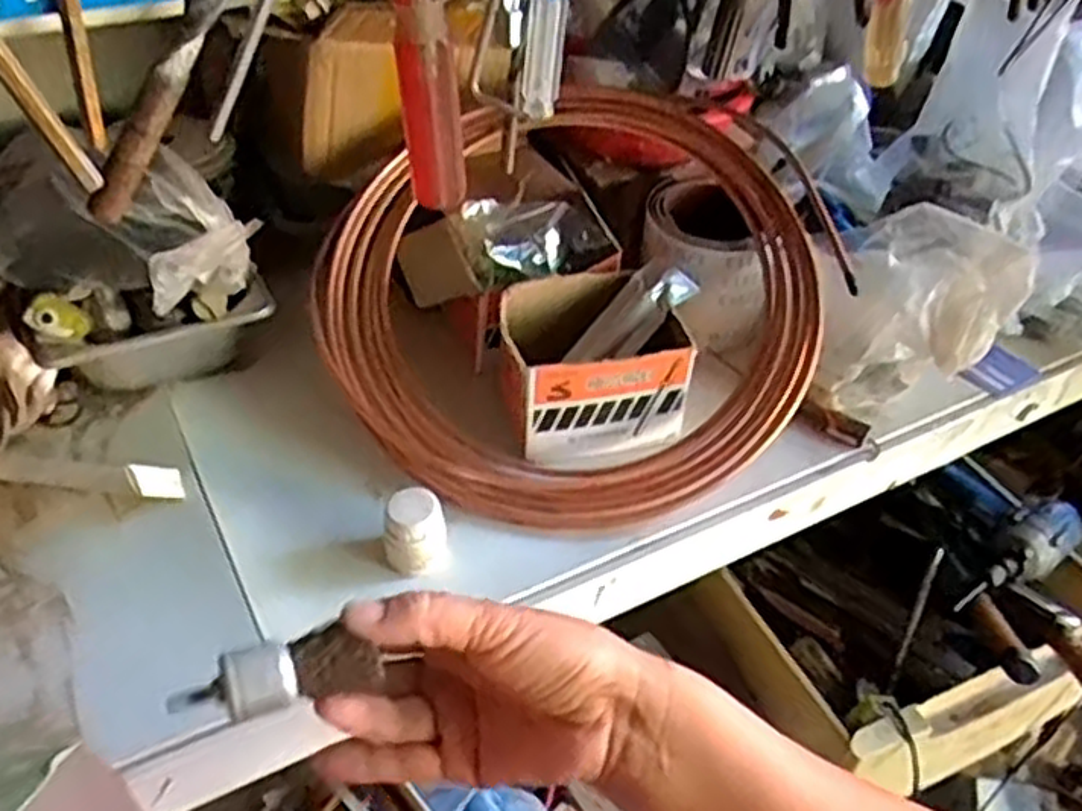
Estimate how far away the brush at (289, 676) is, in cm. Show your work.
Edge pixels: (166, 702), (381, 652)
Physical size across the line of sight ≈ 8.3 cm
Size in the image = √((381 − 166)² + (702 − 652)²) = 221 px
Focal length ≈ 940 px
Depth = focal length × physical size ÷ size in the image = 940 × 8.3 ÷ 221 = 35.3 cm
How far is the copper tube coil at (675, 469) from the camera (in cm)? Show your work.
Edge pixels: (311, 308), (822, 308)
Physical size across the line of sight ≈ 37.5 cm
Size in the image = 822 − 311 = 511 px
Depth = focal length × physical size ÷ size in the image = 940 × 37.5 ÷ 511 = 69.0 cm
